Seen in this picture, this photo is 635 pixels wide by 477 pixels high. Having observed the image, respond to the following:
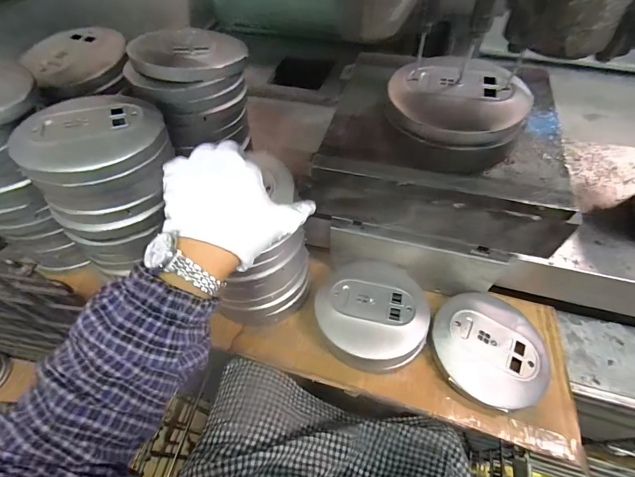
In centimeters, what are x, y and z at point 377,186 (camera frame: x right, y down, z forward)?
(6.1, -5.3, 33.8)

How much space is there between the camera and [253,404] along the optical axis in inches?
21.90

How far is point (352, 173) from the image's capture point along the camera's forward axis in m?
0.333

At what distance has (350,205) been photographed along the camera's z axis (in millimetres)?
379

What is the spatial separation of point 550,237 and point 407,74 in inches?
8.73

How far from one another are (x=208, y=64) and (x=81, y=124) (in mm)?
144

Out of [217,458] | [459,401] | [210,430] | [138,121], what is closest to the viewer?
[138,121]

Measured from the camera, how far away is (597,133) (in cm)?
70.8

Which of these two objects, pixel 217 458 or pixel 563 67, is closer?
pixel 217 458

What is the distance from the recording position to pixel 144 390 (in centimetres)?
23.6

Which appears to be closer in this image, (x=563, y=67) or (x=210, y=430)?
(x=210, y=430)

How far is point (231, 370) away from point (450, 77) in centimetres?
58.0

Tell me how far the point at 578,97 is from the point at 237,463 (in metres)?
1.061

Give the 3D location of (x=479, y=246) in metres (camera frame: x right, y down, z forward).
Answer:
(0.184, 0.009, 0.376)

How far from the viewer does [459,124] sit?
1.040ft

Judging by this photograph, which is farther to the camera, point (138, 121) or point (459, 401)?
point (459, 401)

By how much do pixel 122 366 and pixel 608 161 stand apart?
0.647m

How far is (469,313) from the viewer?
410mm

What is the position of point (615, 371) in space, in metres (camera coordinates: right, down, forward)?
(0.392, 0.175, 0.433)

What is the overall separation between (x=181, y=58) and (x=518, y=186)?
1.231 feet

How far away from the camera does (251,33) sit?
1053 millimetres

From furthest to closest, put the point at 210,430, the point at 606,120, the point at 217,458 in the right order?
1. the point at 606,120
2. the point at 210,430
3. the point at 217,458

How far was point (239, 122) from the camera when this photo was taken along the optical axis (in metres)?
0.450
